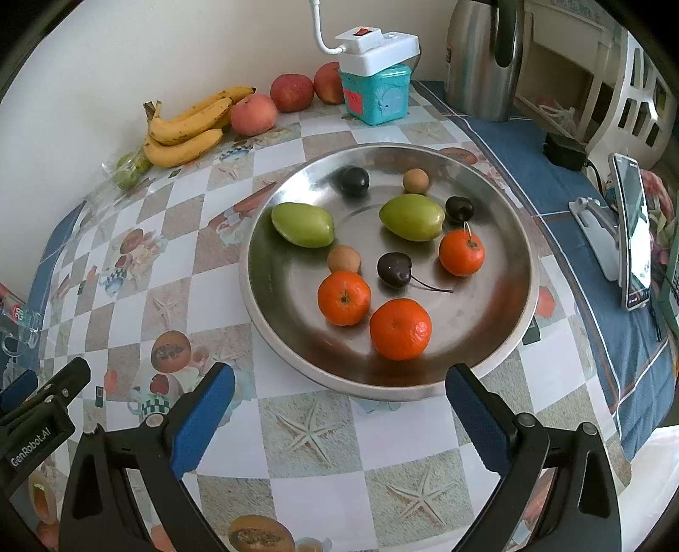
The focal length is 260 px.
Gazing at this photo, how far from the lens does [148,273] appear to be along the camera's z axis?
0.800 ft

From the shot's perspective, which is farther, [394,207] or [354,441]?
[394,207]

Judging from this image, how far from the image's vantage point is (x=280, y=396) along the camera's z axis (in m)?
0.17

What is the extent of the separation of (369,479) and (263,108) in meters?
0.44

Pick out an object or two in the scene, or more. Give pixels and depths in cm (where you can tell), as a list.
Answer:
- teal box [377,94]: 25.7 cm
- steel flask [480,60]
- phone [633,229]
- white switch [377,46]
- checked table [321,438]: 15.7 cm

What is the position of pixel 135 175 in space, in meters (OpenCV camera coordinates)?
(-0.377, -0.217, 0.338)

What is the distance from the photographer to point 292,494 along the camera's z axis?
13.9cm

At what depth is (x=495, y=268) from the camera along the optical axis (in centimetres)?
18.8

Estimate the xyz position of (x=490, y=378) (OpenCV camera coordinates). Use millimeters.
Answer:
(109, 62, 157)

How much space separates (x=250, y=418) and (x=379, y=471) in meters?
0.10

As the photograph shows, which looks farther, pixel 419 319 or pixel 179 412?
pixel 419 319

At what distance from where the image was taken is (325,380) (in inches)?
5.62

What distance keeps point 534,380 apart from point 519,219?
0.13 meters

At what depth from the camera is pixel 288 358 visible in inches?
5.96

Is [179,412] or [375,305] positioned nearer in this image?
[179,412]

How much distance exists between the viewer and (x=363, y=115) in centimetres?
29.8

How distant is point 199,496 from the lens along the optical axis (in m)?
0.14

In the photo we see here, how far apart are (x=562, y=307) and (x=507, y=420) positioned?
181 mm
